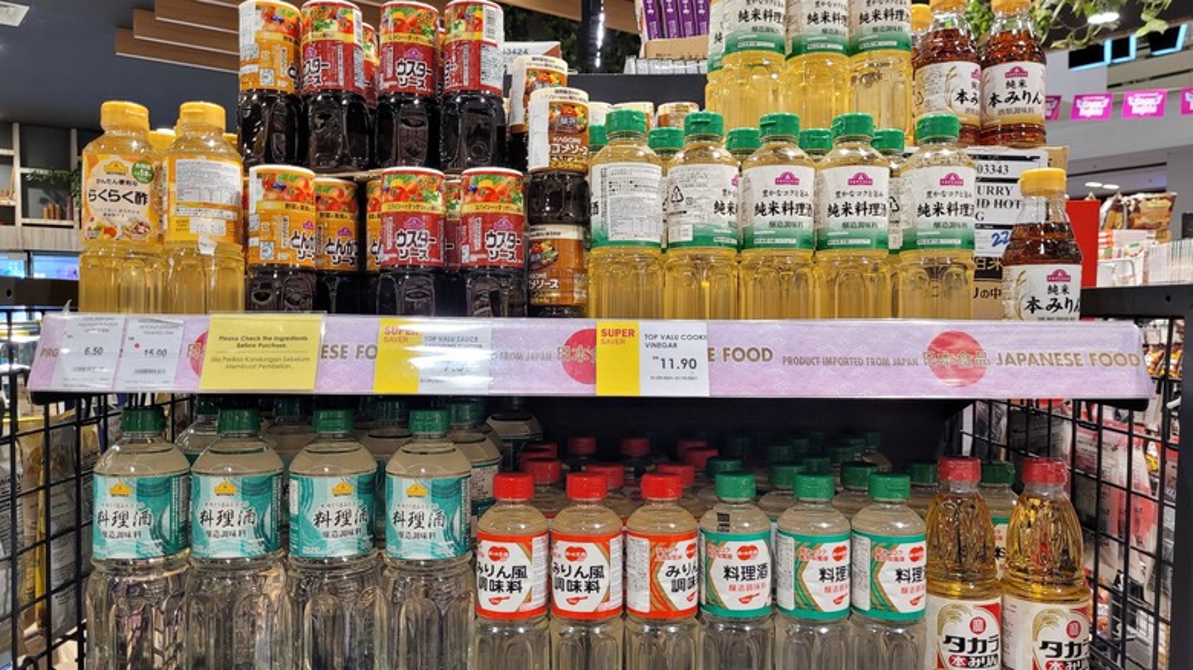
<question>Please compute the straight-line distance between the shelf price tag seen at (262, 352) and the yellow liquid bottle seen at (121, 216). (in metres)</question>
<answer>That's roughly 0.248 metres.</answer>
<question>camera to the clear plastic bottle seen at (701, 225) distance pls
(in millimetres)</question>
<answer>Depth: 959 millimetres.</answer>
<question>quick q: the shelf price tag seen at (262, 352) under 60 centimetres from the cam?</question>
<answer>Nope</answer>
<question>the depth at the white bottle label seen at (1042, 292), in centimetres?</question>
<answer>It's about 96.6 centimetres away.</answer>
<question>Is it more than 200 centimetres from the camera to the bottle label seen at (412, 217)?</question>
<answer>Nope</answer>
